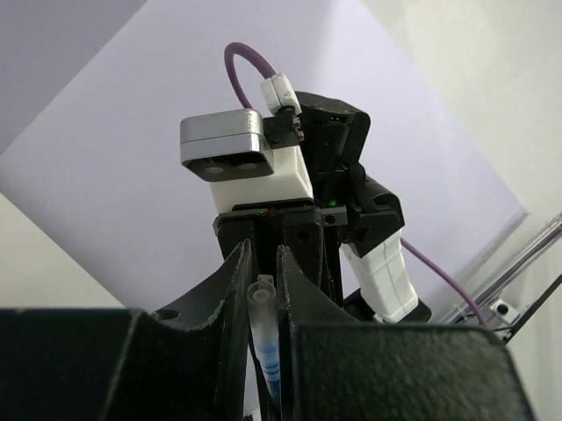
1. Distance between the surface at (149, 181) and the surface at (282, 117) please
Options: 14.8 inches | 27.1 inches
27.1 inches
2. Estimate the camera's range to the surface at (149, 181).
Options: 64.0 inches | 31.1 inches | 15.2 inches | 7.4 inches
31.1 inches
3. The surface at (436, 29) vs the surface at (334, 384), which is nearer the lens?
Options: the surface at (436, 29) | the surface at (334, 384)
the surface at (334, 384)
